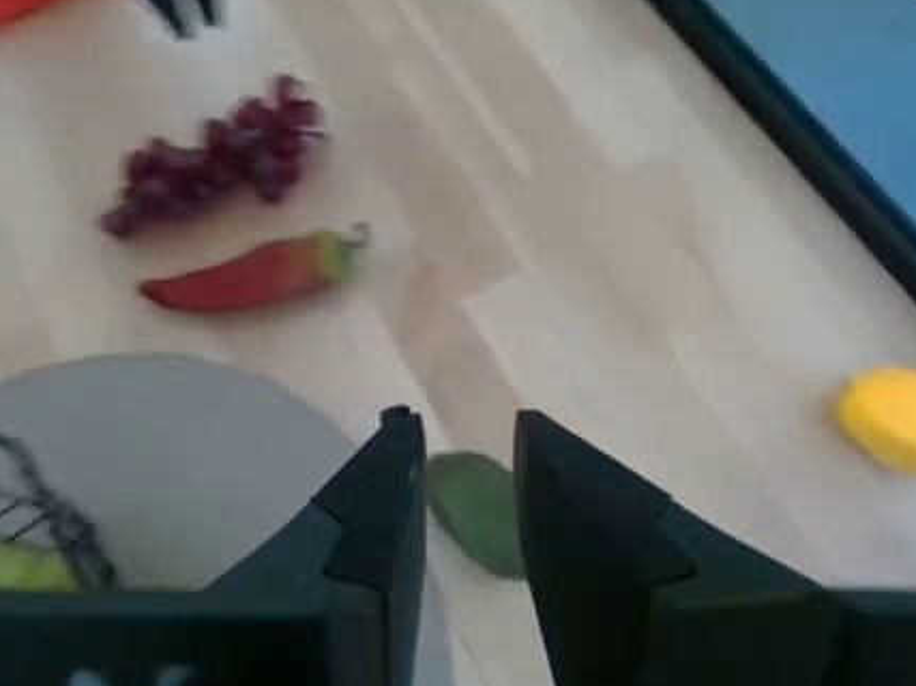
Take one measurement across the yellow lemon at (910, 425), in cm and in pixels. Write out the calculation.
True span ≈ 5.6 cm
Endpoints: (910, 369), (910, 472)
Span in pixels = 472 − 369 = 103 px
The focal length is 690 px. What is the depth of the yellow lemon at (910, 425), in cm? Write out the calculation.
Distance from the camera = focal length × true span ÷ span in pixels = 690 × 5.6 ÷ 103 = 37.5 cm
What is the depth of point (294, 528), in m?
0.066
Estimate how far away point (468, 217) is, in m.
0.455
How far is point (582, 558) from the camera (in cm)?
7.5
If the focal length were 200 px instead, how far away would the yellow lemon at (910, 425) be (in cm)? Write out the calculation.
Distance from the camera = focal length × true span ÷ span in pixels = 200 × 5.6 ÷ 103 = 10.9 cm
